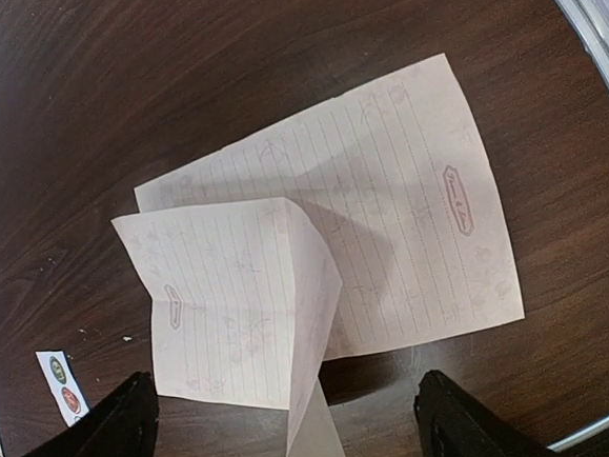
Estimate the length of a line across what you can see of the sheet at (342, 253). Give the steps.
Real size ≈ 14.0 cm
Edge pixels: (288, 118), (381, 351)
Apparent size = √((381 − 288)² + (351 − 118)²) = 251 px
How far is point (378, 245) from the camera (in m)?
0.181
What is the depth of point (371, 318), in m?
0.185
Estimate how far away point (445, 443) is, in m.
0.076
